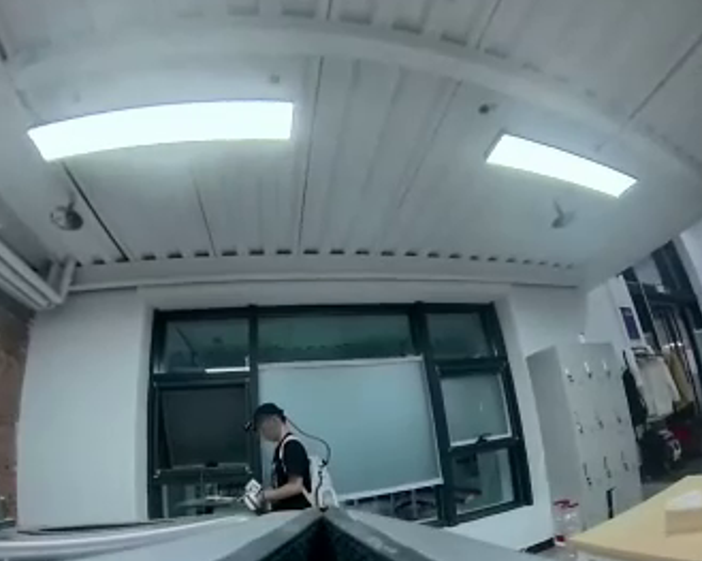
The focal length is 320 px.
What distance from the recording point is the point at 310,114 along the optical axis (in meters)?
1.718

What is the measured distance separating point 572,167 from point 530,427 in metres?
2.358

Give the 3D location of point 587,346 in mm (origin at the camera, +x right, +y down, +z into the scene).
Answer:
(2242, 530, 2688)

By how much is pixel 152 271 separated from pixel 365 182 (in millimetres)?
1925

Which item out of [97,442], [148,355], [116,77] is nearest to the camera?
[116,77]

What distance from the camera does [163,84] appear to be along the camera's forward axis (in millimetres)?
1383

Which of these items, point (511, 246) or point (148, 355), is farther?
point (511, 246)

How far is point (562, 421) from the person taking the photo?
2.398 meters

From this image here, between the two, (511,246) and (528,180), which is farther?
(511,246)

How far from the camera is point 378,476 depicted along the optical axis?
248.8cm

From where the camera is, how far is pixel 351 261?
9.760ft

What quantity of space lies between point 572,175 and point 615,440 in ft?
7.714

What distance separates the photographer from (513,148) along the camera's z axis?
1.585 meters

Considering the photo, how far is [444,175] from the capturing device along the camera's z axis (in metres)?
2.237

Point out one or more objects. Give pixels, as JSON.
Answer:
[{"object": "tissue box", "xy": [690, 513]}]

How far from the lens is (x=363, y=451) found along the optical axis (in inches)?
101.41

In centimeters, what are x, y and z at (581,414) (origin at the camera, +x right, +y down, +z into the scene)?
(201.1, 105.9, 233.8)

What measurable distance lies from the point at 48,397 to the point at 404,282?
128.40 inches
